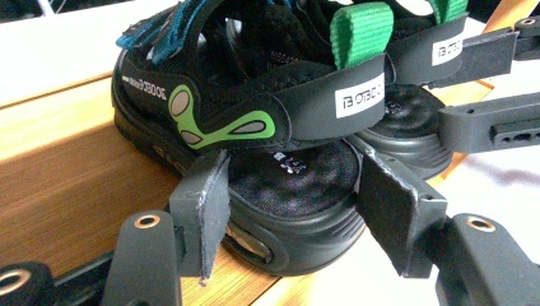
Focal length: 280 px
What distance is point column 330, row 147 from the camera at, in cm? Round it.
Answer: 11
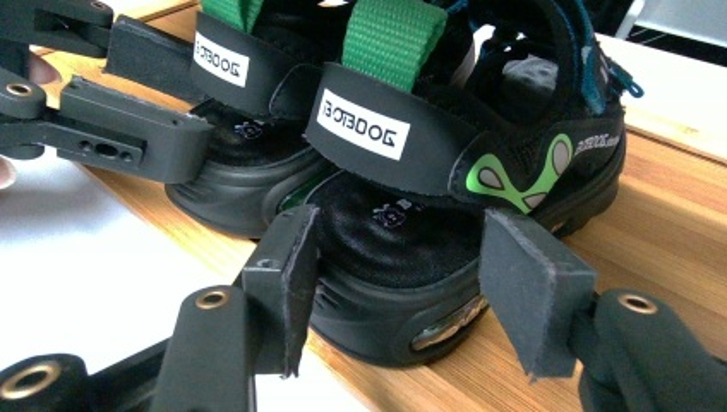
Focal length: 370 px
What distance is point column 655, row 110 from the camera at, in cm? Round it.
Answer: 24
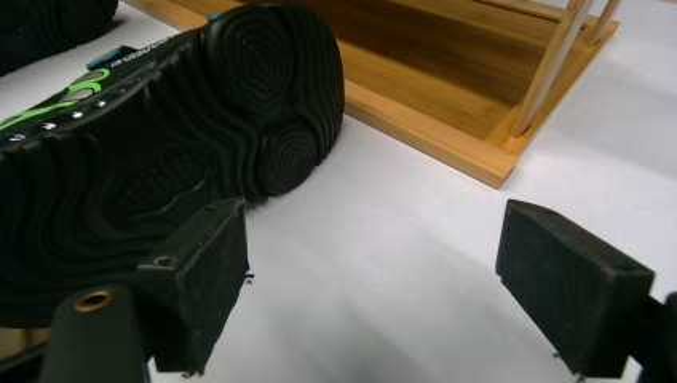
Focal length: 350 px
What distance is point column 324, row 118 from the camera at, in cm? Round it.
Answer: 19
